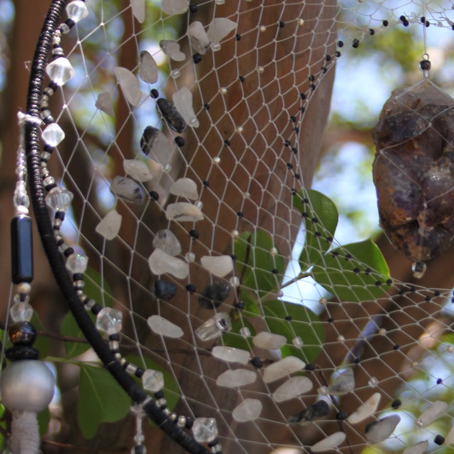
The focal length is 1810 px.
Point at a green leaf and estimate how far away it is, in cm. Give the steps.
Position in the image: (354, 272)
Edges: (313, 272), (388, 272)
Size in pixels = 388 - 313 = 75 px
True size ~ 3.1 cm
Distance = focal length * true size / size in pixels = 1810 * 3.1 / 75 = 74.8 cm
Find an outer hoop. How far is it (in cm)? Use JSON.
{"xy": [180, 431], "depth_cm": 63.1}
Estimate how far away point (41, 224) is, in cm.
62.7
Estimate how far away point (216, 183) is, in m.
0.780
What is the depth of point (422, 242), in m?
0.692
